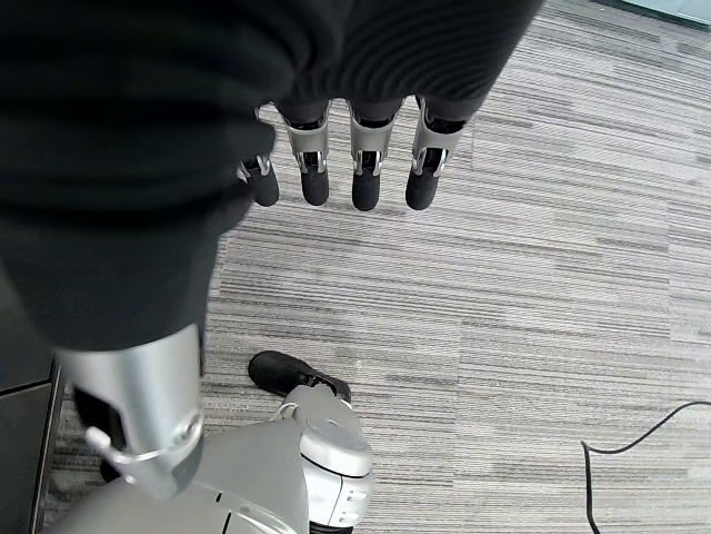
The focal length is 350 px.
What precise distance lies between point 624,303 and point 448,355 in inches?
14.87

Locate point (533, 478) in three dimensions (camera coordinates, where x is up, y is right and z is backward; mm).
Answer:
(-348, 347, -626)

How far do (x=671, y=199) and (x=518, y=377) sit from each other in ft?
1.688

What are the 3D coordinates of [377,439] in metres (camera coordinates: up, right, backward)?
(-0.267, 0.065, -0.598)

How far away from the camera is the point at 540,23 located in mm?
740

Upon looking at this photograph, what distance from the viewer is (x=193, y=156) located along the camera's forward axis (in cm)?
5.4

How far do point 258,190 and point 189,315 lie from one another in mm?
123

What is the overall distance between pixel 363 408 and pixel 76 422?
449 millimetres

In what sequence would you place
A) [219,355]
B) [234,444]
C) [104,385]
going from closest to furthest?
[104,385], [234,444], [219,355]

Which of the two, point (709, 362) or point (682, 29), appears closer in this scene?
point (709, 362)

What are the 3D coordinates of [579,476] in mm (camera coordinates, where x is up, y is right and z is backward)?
(-352, 438, -638)

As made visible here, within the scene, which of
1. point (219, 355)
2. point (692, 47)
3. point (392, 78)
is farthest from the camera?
point (692, 47)

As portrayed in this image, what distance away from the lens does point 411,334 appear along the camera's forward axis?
24.57 inches

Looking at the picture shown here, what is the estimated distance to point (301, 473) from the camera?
10.61 inches

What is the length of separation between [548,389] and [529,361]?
63mm

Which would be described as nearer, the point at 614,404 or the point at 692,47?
the point at 614,404

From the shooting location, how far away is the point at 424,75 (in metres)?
0.082

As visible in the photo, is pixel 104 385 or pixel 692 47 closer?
pixel 104 385

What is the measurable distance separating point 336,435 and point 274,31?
1.064 feet

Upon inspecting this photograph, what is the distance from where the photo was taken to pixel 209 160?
57 mm

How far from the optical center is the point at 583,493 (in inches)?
25.03

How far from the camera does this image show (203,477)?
0.692ft

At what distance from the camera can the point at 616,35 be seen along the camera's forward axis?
76.1 centimetres
